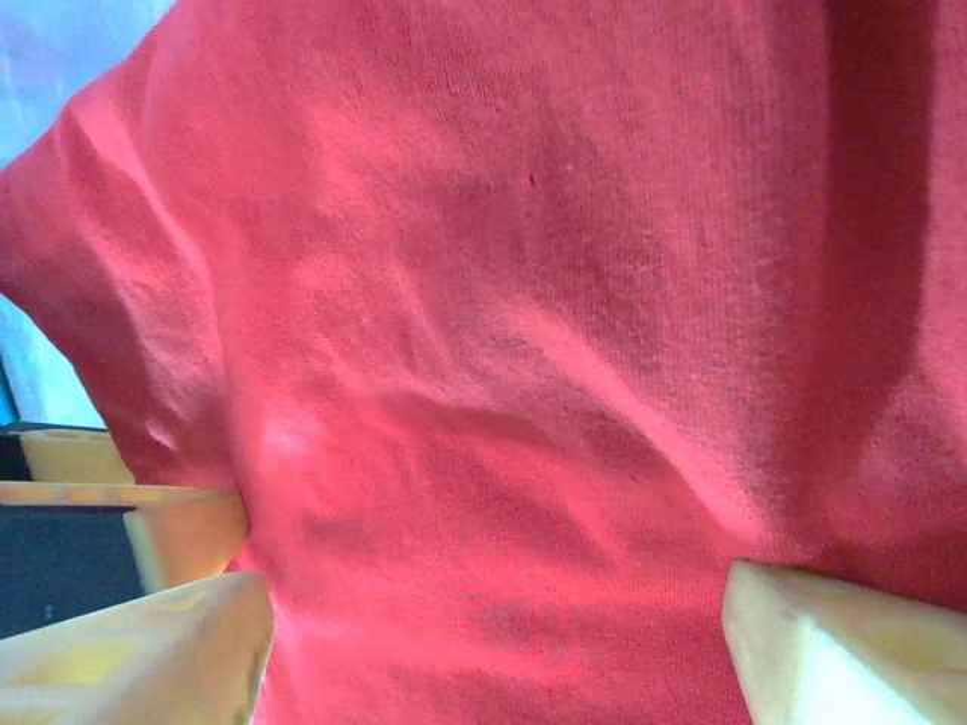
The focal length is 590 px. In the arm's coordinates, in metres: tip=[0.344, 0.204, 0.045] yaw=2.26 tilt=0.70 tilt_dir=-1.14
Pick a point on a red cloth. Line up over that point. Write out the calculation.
Red cloth: at (549, 310)
Where the gripper would land: (563, 541)
Offset right in the image: about 0.001 m
Offset up in the image: about 0.044 m
Image right, in the arm's axes = (cos(yaw), sin(yaw)) = (cos(2.26), sin(2.26)) = (-0.636, 0.772)
Image up, in the arm's axes = (-sin(yaw), cos(yaw)) = (-0.772, -0.636)
Move = offset right * image right + offset up * image up = 0.001 * (-0.636, 0.772) + 0.044 * (-0.772, -0.636) = (-0.035, -0.027) m
New position = tip + move = (0.344, 0.204) + (-0.035, -0.027) = (0.309, 0.177) m
Length of the move = sqrt((-0.035)^2 + (-0.027)^2) = 0.044 m
Lined up before the move (within 0.02 m)? 0.044 >= 0.02, so no
